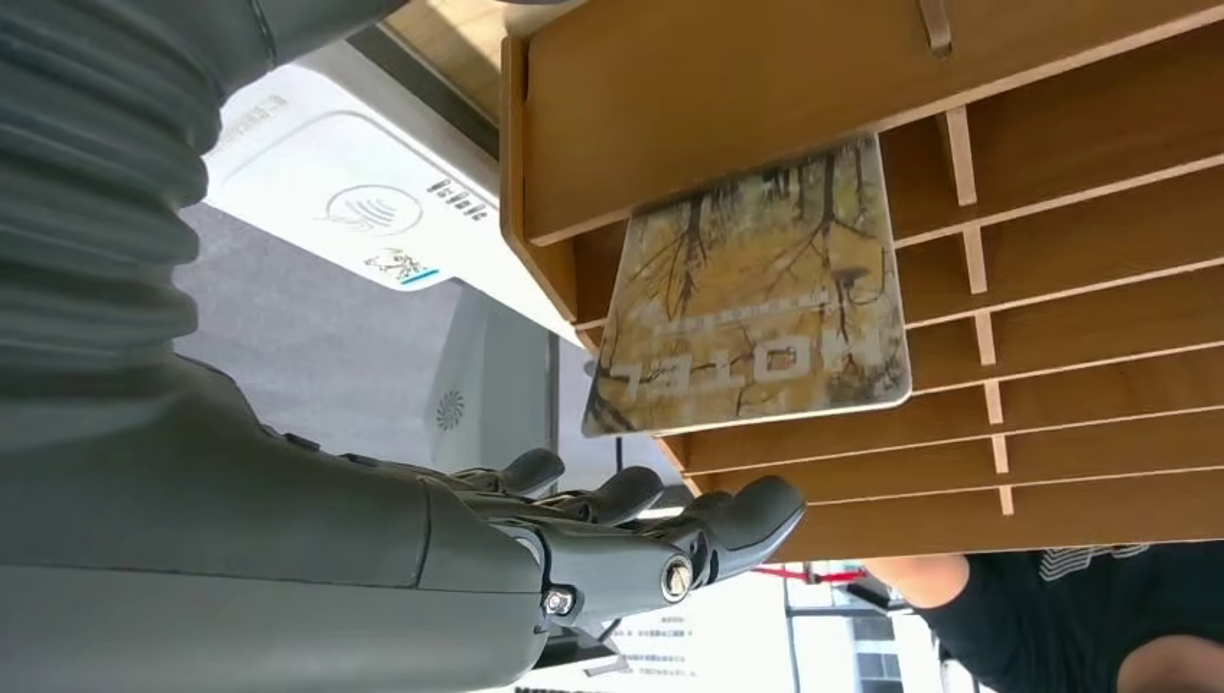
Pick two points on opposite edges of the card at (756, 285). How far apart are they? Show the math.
True span ≈ 5.3 cm
Endpoints: (611, 304), (895, 268)
Span in the image = sqrt((895 - 611)^2 + (304 - 268)^2) = 286 px
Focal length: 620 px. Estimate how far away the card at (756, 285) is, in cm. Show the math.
Distance = focal length * true span / span in the image = 620 * 5.3 / 286 = 11.5 cm
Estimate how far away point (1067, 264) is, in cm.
13.4
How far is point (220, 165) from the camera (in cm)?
18.2
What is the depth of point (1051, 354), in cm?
15.1
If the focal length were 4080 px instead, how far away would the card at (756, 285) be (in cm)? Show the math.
Distance = focal length * true span / span in the image = 4080 * 5.3 / 286 = 75.6 cm
